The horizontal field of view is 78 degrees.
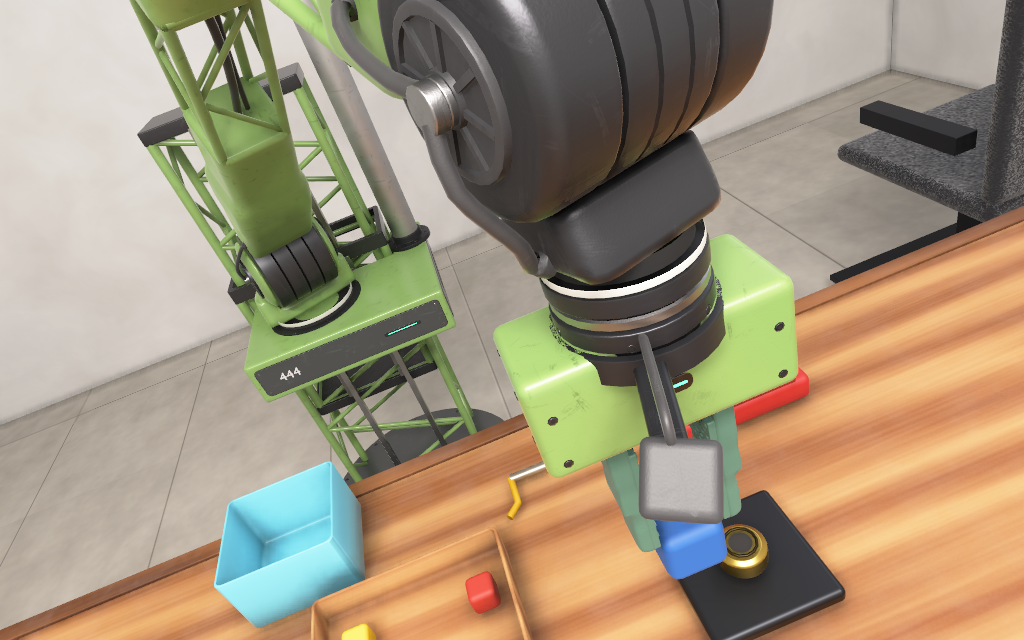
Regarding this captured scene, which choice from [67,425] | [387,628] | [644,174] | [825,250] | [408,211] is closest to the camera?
[644,174]

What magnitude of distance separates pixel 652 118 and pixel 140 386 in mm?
3239

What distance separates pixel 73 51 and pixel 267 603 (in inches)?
96.97

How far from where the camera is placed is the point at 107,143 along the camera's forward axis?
2.514 metres

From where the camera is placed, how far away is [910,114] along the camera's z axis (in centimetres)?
141.8

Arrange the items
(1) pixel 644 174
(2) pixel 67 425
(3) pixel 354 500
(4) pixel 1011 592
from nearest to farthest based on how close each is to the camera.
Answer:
1. (1) pixel 644 174
2. (4) pixel 1011 592
3. (3) pixel 354 500
4. (2) pixel 67 425

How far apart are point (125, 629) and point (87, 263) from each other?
241.6cm

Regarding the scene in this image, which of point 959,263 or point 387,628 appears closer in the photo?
point 387,628

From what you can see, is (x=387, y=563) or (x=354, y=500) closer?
(x=387, y=563)

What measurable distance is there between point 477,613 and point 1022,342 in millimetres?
700

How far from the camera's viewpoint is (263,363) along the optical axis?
105.7cm

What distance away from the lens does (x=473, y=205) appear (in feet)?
0.613

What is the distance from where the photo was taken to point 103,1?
2.284 m

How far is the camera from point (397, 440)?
1676mm

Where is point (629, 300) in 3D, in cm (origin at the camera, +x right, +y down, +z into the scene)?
(3.9, -0.6, 21.2)

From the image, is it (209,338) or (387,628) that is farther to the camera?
(209,338)

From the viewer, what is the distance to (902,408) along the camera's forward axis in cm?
72.5

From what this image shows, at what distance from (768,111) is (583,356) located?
333.5 centimetres

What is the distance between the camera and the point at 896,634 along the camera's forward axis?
0.547 metres

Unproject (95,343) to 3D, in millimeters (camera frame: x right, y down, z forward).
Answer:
(-1901, 107, 2910)

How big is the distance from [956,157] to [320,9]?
1.728 meters

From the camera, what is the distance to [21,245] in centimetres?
262.5

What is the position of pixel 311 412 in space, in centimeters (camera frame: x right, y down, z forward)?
(-43.4, 20.0, 138.1)
